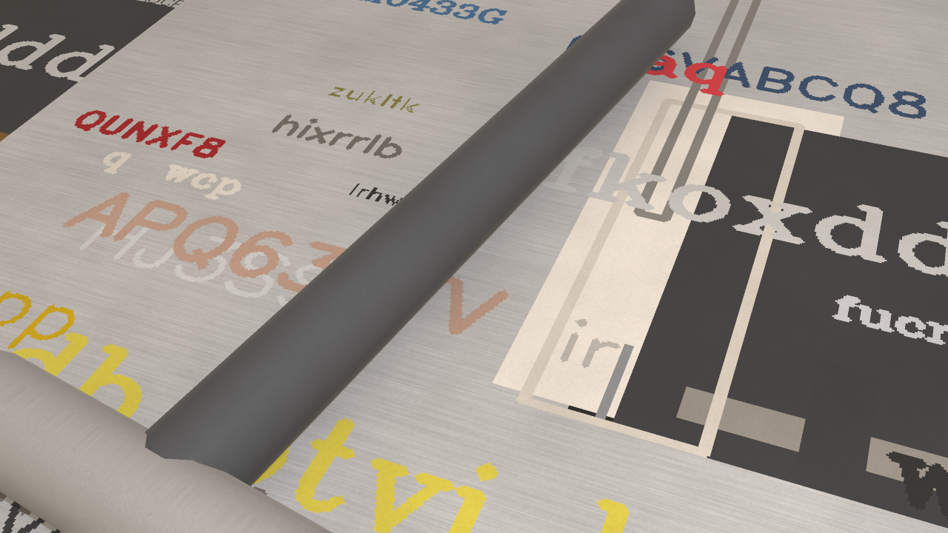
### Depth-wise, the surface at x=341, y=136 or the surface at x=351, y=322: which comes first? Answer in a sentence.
Of the surface at x=341, y=136 and the surface at x=351, y=322, the shallower in depth is the surface at x=351, y=322.

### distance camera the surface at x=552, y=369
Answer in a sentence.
In this image, the depth of the surface at x=552, y=369 is roughly 262 mm.

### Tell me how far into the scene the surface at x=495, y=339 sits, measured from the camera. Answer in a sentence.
The surface at x=495, y=339 appears at a camera distance of 271 mm.

